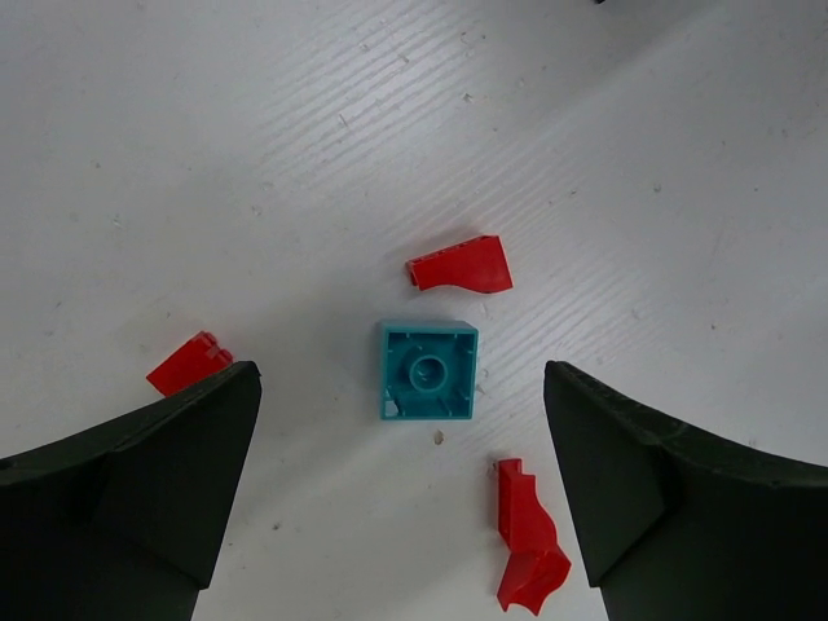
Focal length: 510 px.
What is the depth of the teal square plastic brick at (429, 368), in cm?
17.9
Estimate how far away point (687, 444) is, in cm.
8.3
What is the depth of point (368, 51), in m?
0.17
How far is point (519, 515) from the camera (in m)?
0.19
